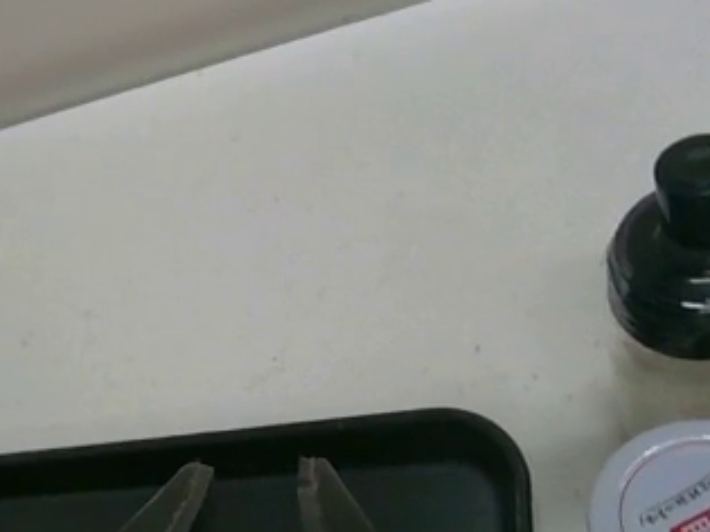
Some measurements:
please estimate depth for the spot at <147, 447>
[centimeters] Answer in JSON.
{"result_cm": 41.1}
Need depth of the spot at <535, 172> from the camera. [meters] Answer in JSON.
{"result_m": 0.472}
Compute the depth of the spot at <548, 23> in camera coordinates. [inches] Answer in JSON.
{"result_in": 21.2}
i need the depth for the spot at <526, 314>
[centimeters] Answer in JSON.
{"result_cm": 41.9}
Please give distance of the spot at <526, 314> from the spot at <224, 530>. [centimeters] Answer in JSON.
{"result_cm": 17.2}
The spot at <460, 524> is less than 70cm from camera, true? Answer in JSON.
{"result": true}
